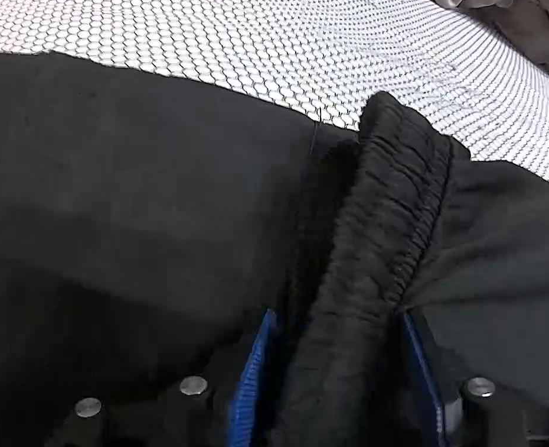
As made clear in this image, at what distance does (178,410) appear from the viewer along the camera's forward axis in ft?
0.24

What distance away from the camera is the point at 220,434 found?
6.9cm

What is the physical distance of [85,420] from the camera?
0.07m

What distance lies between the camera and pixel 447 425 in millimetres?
65

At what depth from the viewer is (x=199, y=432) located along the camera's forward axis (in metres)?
0.07

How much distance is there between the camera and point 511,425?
56 mm

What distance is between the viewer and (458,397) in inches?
2.77

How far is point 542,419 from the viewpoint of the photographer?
5.7 cm
